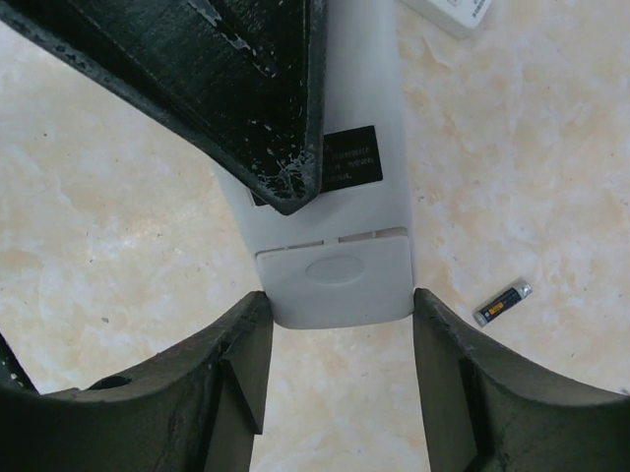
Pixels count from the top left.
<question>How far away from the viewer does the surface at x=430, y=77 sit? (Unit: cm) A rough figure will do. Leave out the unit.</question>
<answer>26</answer>
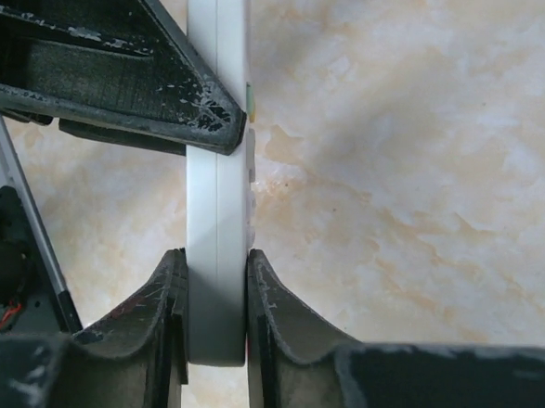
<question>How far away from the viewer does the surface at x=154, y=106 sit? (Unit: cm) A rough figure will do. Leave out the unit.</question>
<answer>11</answer>
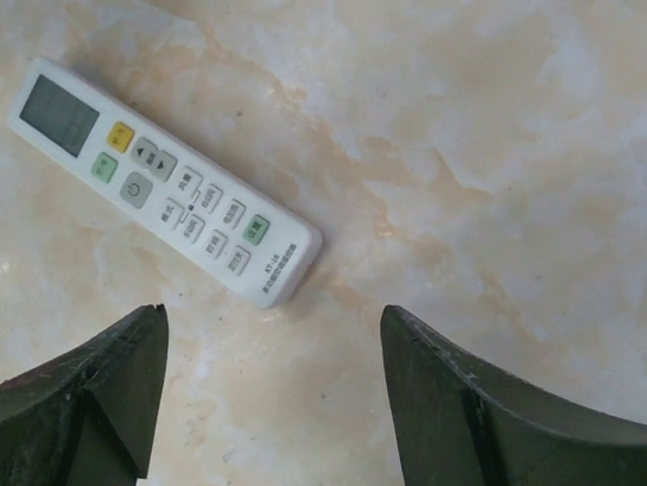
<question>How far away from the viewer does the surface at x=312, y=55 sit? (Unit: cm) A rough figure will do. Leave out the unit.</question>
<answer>20</answer>
